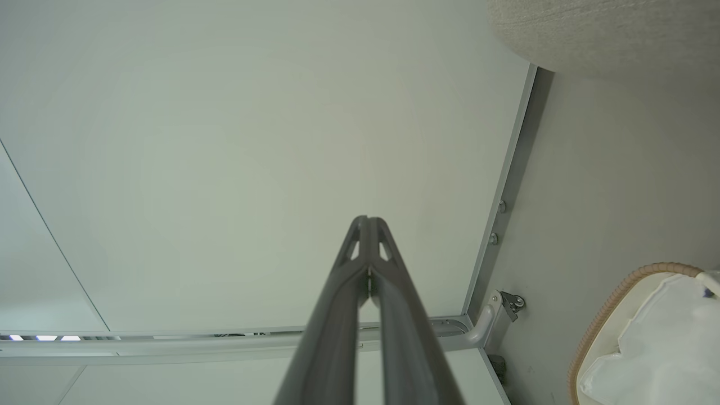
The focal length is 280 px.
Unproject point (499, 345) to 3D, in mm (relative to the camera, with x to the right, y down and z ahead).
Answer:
(432, 443, 838)

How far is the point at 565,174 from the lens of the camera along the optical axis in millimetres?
588

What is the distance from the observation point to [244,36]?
52.4 cm

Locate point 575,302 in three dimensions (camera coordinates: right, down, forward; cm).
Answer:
(45.2, 21.1, 56.4)

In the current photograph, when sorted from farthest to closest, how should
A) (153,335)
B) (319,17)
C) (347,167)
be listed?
(153,335) → (347,167) → (319,17)

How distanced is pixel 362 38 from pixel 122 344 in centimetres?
101.9

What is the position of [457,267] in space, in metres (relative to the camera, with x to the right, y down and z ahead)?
(0.295, 0.198, 0.834)

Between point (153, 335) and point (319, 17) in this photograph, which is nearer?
point (319, 17)

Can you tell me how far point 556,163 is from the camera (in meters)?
0.613

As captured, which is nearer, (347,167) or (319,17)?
(319,17)

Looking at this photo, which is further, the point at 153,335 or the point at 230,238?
the point at 153,335

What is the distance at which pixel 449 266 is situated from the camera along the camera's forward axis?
830mm

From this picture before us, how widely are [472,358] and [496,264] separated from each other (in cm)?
28.6

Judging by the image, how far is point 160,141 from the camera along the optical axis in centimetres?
59.0

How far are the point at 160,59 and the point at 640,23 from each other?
2.267 feet

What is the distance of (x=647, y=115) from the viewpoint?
0.417 metres

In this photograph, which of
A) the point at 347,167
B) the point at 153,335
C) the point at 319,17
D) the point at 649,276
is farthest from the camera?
the point at 153,335

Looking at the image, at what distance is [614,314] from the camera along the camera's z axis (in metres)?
0.345

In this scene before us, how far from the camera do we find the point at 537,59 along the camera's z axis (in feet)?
0.961

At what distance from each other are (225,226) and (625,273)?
83.9 cm

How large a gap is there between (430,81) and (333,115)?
0.723 feet

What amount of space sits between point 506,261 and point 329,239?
1.709 feet

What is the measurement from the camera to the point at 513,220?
2.528ft
